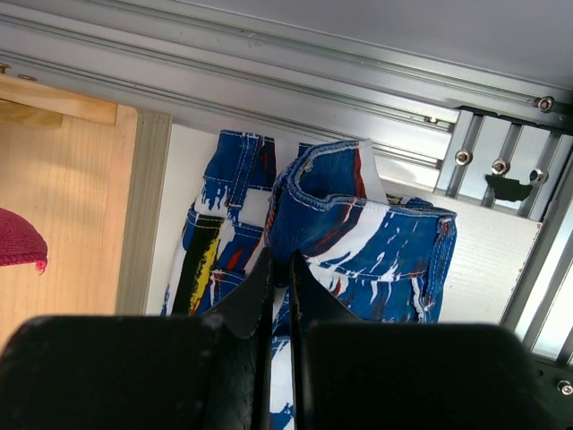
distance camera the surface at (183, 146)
Around 0.285 meters.
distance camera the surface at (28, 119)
Around 0.258 meters.
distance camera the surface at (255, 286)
Around 0.102 meters.
